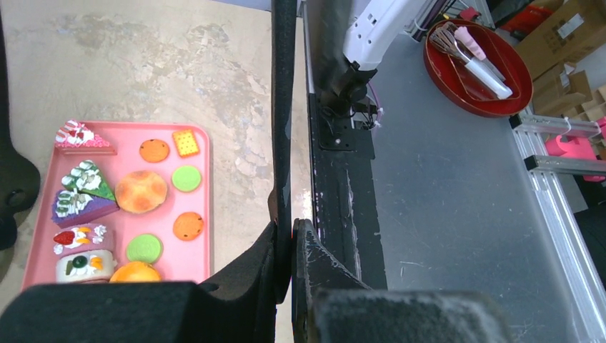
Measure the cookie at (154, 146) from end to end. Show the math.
Physical size ≈ 4.0 cm
Opposite edges: (154, 138), (154, 162)
Apparent size = 162 - 138 = 24 px
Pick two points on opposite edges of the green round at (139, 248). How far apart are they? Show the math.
Physical size ≈ 4.7 cm
Opposite edges: (126, 248), (162, 248)
Apparent size = 162 - 126 = 36 px
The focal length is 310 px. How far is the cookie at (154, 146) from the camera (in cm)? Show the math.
Distance = focal length * physical size / apparent size = 310 * 4.0 / 24 = 51.7 cm
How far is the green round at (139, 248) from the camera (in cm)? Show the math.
Distance = focal length * physical size / apparent size = 310 * 4.7 / 36 = 40.5 cm
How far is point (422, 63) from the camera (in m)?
0.752
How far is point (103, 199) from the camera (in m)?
0.416
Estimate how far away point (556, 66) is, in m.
2.036
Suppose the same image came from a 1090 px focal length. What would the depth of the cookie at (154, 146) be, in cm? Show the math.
Distance = focal length * physical size / apparent size = 1090 * 4.0 / 24 = 181.7 cm
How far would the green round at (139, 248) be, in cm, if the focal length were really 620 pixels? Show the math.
Distance = focal length * physical size / apparent size = 620 * 4.7 / 36 = 80.9 cm
